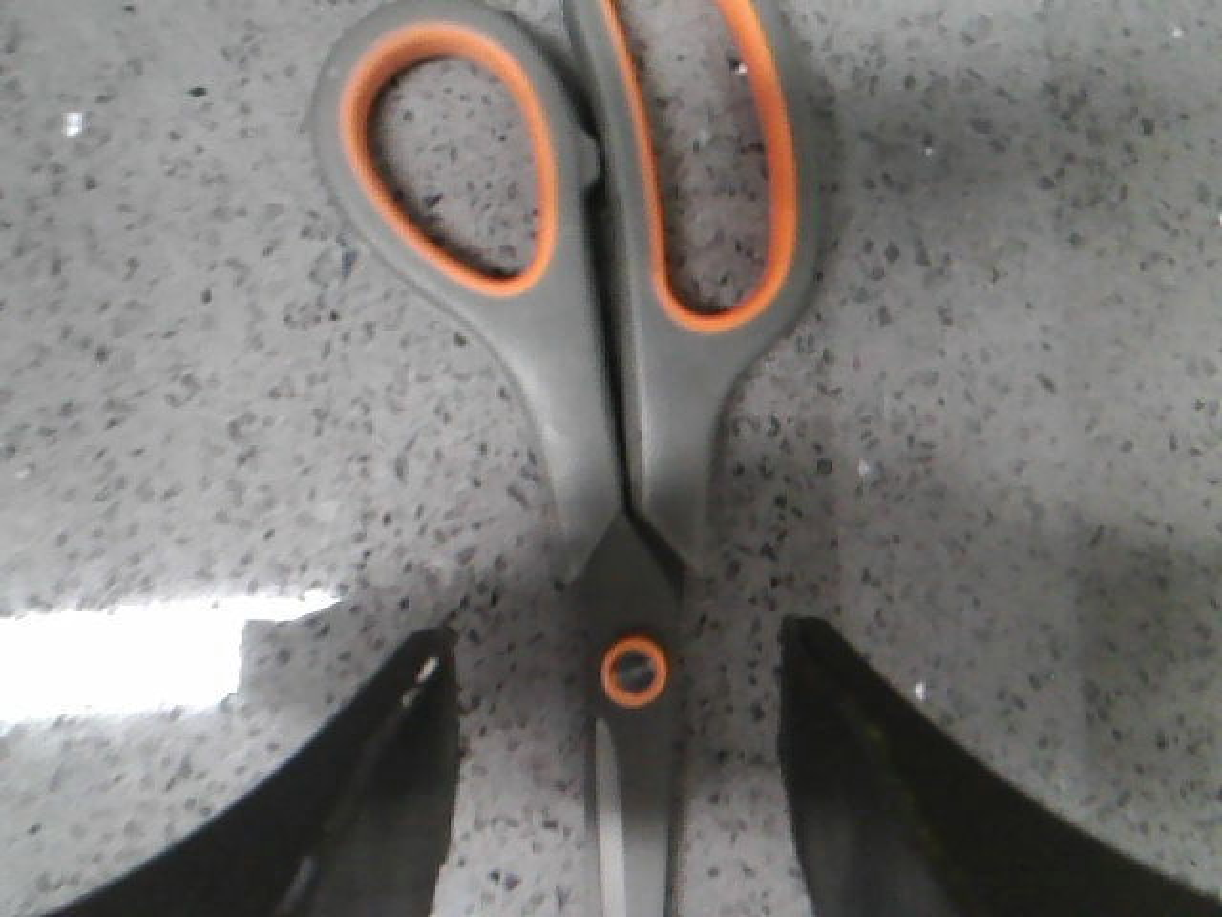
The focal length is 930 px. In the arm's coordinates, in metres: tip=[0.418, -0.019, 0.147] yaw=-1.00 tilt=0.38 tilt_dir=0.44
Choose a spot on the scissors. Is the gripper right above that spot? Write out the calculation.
Scissors: at (621, 373)
Spot straight below the gripper: (609, 635)
Offset right in the image ≈ 0.003 m
Offset up in the image ≈ 0.044 m
Image right, in the arm's axes = (cos(yaw), sin(yaw)) = (cos(-1.00), sin(-1.00)) = (0.540, -0.841)
Image up, in the arm's axes = (-sin(yaw), cos(yaw)) = (0.841, 0.540)
Move = offset right × image right + offset up × image up = 0.003 × (0.540, -0.841) + 0.044 × (0.841, 0.540) = (0.039, 0.021) m
New position = tip + move = (0.418, -0.019) + (0.039, 0.021) = (0.457, 0.002) m
Distance to move = √(0.039² + 0.021²) = 0.044 m
Lined up (within 0.02 m)? 0.044 ≥ 0.02, so no
